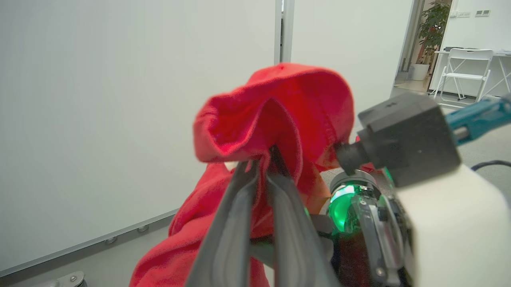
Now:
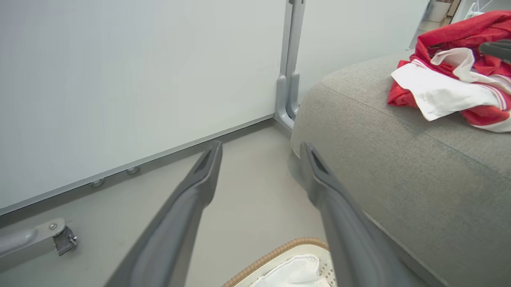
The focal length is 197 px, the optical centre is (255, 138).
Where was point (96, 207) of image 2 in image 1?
[108, 263]
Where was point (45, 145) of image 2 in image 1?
[78, 206]
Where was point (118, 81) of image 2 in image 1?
[143, 156]
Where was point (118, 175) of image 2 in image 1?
[129, 233]
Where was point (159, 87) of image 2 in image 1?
[173, 159]
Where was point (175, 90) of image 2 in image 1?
[185, 161]
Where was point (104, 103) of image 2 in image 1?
[130, 173]
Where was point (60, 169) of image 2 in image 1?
[85, 227]
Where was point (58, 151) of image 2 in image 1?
[87, 211]
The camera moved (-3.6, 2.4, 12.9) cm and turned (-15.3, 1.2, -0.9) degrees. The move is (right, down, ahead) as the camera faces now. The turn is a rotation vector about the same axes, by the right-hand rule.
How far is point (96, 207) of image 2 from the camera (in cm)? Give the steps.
Match in image 1: (108, 263)
Lens distortion: too large to triangulate
Depth by eye ≈ 51.0 cm
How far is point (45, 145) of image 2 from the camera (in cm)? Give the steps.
Match in image 1: (78, 206)
Lens distortion: too large to triangulate
Depth by eye ≈ 40.1 cm
